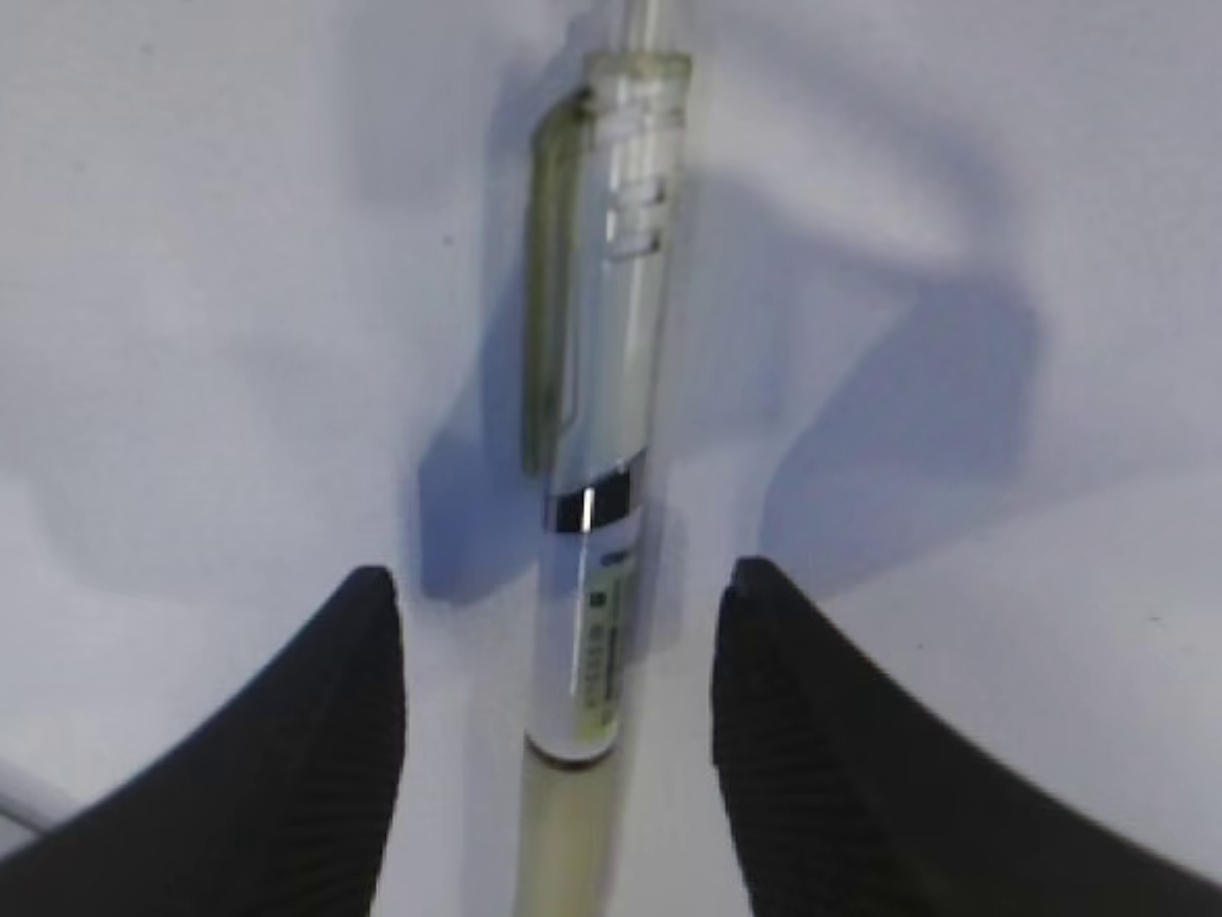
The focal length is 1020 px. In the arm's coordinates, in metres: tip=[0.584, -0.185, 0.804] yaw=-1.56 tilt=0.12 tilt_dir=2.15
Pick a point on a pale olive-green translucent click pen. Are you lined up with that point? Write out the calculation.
Pale olive-green translucent click pen: pixel (599, 441)
Where the gripper would land: (551, 592)
Error right in the image: about 0.005 m
Error up in the image: about 0.019 m
Image right, in the arm's axes = (cos(yaw), sin(yaw)) = (cos(-1.56), sin(-1.56)) = (0.011, -1.000)
Image up, in the arm's axes = (-sin(yaw), cos(yaw)) = (1.000, 0.011)
Move = error right * image right + error up * image up = 0.005 * (0.011, -1.000) + 0.019 * (1.000, 0.011) = (0.019, -0.005) m
Target = tip + move = (0.584, -0.185) + (0.019, -0.005) = (0.603, -0.190) m
Distance to move = sqrt(0.019^2 + (-0.005)^2) = 0.01965 m
Lined up (within 0.02 m)? 0.01965 < 0.02, so yes
